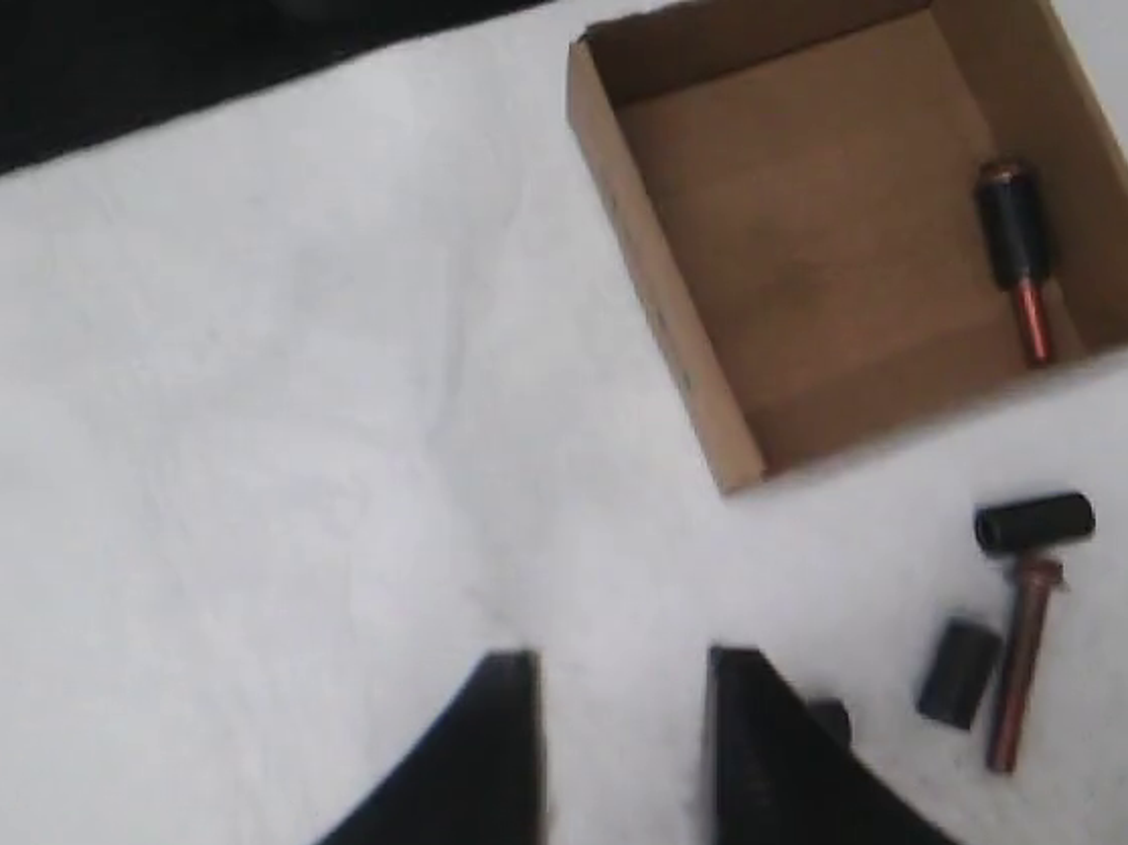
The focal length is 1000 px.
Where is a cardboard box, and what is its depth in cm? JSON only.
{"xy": [815, 223], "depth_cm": 35.8}
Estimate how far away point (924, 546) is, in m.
0.344
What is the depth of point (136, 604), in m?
0.328
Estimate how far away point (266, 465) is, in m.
0.337
